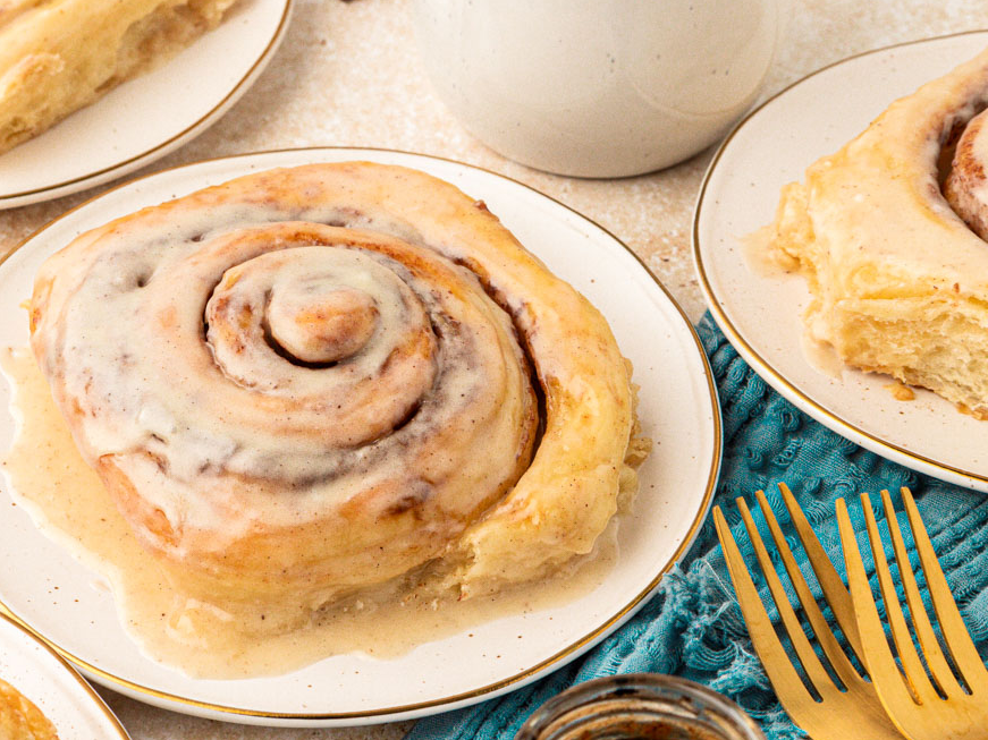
Side to side, the width of the frosted cinnamon roll near (337, 386) is about 12.6 cm.
The physical width of the fork tine near (870, 619) comes out to 0.4 cm.
